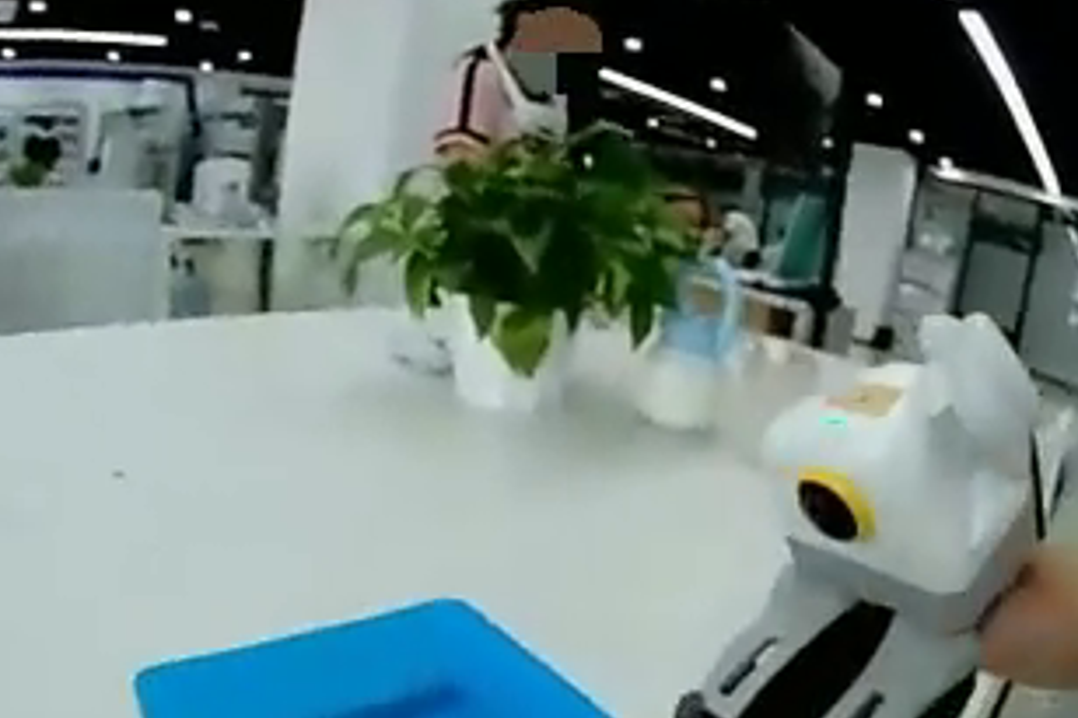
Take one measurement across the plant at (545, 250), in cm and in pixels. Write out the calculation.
Real size ≈ 32.7 cm
Edges: (404, 292), (676, 213)
Apparent size = sqrt((676 - 404)^2 + (292 - 213)^2) = 283 px
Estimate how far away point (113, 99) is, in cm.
429.6
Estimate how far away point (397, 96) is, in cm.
290.1
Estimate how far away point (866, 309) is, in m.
5.26
